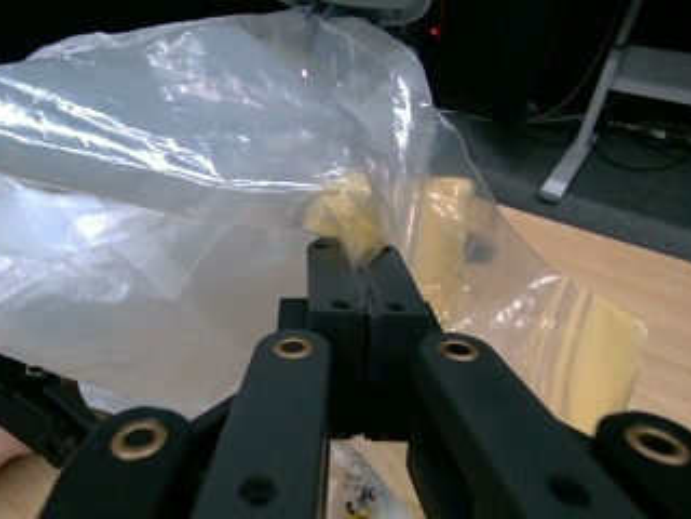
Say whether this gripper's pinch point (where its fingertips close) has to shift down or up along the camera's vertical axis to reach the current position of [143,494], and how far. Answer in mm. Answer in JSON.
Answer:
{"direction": "down", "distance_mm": 18}

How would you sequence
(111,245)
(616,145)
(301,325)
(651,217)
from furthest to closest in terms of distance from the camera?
1. (616,145)
2. (651,217)
3. (111,245)
4. (301,325)

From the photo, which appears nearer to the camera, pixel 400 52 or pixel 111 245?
pixel 111 245

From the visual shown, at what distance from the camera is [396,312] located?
3.20 inches

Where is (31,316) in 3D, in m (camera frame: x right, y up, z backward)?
(-0.087, -0.016, -0.123)

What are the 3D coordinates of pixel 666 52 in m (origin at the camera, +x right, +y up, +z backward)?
(0.986, 0.637, -1.518)

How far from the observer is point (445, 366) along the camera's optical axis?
71 mm

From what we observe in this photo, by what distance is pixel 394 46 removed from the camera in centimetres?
25.8

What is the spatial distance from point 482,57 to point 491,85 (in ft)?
0.34

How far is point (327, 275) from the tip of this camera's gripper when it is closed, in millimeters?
20

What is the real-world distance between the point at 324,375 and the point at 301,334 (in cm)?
1.1

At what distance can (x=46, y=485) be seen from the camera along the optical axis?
12.75 inches

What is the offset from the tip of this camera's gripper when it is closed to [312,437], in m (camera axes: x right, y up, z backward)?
(-0.004, -0.015, 0.057)

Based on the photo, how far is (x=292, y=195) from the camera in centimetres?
12.0

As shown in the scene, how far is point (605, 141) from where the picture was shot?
181.7cm

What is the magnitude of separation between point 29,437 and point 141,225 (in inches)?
8.90

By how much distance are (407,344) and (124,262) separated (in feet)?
0.32

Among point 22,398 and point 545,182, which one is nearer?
point 22,398

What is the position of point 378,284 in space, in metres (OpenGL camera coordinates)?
(0.006, -0.005, -0.093)

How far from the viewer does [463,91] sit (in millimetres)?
1889

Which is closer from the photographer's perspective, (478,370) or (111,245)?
(478,370)

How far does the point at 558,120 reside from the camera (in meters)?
1.86

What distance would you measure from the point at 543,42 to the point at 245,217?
161.8 cm

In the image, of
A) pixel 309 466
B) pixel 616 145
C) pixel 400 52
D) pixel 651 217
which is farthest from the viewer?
pixel 616 145

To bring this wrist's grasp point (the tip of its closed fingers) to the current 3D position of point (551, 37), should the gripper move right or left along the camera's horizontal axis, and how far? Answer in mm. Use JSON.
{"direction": "right", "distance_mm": 635}

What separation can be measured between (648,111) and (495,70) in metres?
0.63

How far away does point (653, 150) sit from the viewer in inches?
69.35
